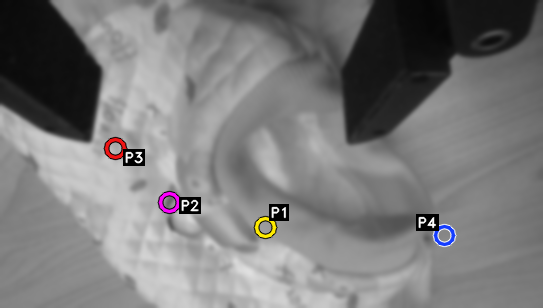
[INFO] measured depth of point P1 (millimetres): 153
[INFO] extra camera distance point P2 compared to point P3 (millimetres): 26
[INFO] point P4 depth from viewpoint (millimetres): 204
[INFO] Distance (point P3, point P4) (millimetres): 179
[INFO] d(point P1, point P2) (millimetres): 60
